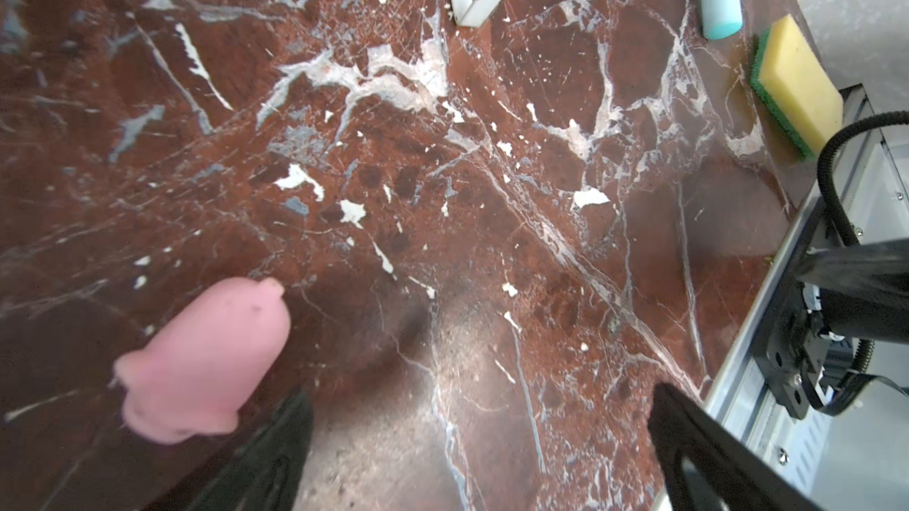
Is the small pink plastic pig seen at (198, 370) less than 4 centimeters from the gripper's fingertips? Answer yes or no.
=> no
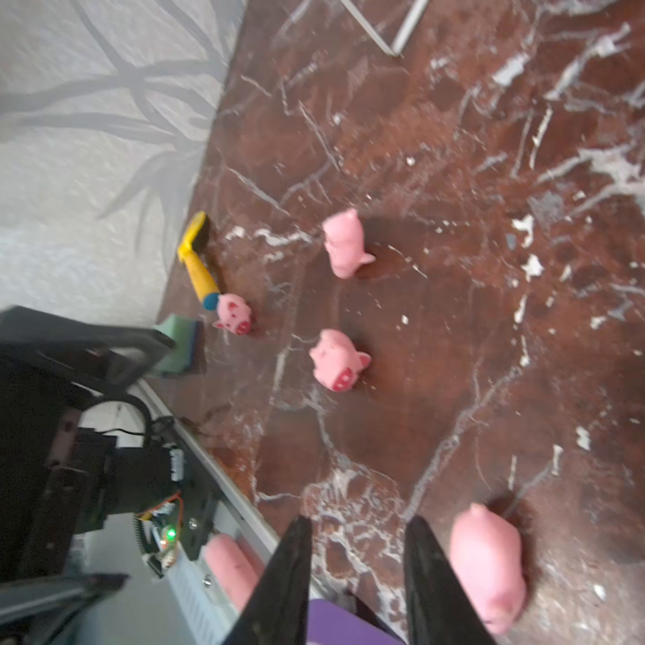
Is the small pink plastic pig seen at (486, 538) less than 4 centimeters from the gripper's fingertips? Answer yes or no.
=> no
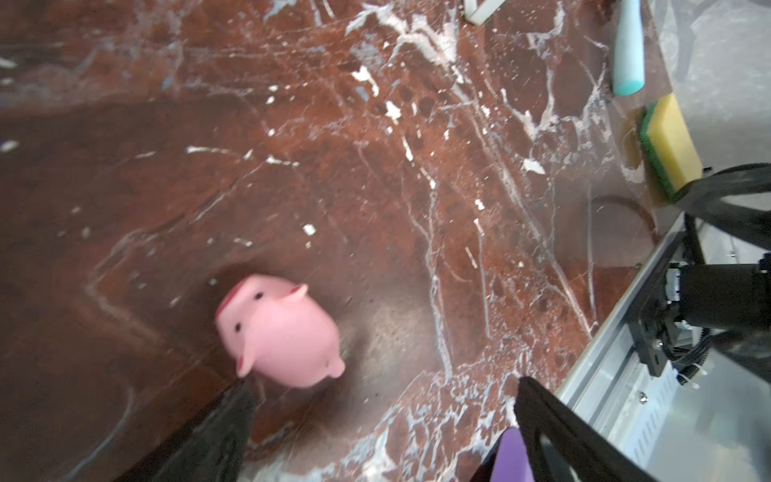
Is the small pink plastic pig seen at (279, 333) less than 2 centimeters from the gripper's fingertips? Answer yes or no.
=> no
